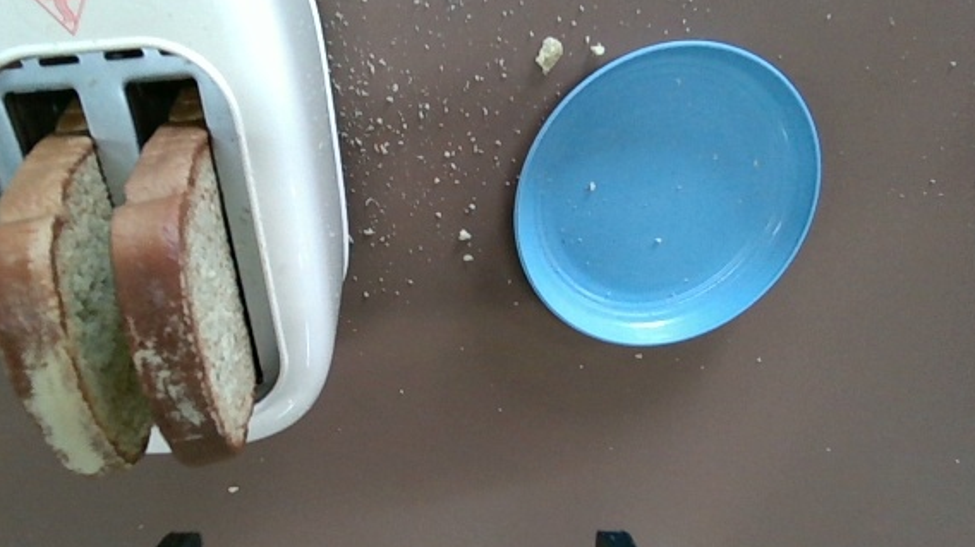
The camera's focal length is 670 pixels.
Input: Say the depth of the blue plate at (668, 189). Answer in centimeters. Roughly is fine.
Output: ~43 centimeters
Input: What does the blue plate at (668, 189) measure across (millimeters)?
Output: ~196 millimeters
